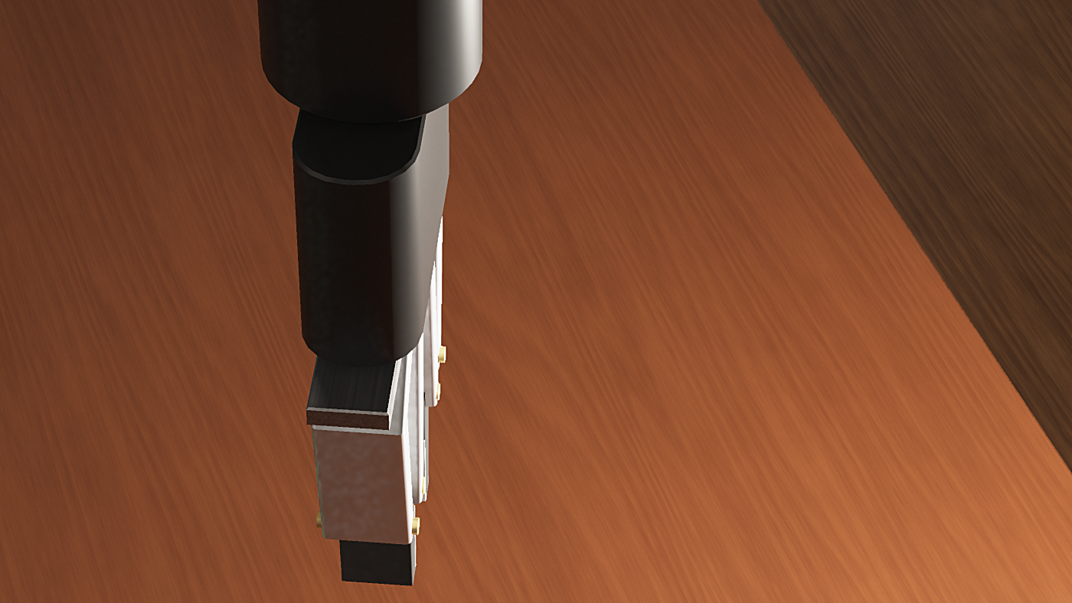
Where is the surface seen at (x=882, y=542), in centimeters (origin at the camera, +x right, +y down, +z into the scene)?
(15.3, 10.6, 137.8)

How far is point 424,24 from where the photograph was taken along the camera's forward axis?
72.5 cm

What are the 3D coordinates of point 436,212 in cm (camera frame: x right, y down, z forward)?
(-2.5, -2.3, 79.3)

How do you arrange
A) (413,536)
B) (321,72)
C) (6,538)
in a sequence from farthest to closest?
(6,538) → (413,536) → (321,72)

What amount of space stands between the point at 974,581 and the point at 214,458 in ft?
1.13

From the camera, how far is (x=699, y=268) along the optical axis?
1514mm

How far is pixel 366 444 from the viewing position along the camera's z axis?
0.79 m

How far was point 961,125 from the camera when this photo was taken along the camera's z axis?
9.111 ft

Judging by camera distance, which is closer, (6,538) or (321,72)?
(321,72)

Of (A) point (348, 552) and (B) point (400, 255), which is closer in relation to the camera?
(B) point (400, 255)

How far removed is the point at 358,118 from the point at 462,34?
1.24 inches

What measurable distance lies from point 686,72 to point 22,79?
0.34m

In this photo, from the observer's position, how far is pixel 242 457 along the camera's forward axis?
55.63 inches

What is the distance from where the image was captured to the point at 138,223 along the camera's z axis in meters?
1.53

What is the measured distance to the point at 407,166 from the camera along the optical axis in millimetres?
734

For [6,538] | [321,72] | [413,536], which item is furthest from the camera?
[6,538]

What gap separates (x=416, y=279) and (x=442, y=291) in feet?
2.42

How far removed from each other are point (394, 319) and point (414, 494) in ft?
0.28

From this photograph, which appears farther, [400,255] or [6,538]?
[6,538]

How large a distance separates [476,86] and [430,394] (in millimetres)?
774

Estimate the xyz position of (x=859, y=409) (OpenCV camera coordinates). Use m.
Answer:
(0.149, 0.050, 1.442)

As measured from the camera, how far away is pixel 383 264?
748 millimetres

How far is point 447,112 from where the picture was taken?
31.77 inches
